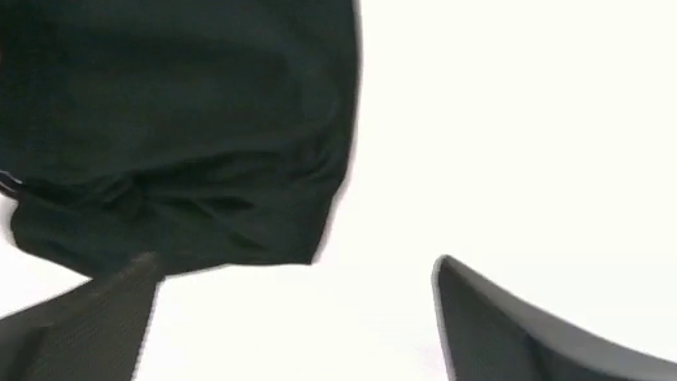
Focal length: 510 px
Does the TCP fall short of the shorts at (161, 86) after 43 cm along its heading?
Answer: Nope.
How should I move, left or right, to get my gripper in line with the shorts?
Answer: Left.
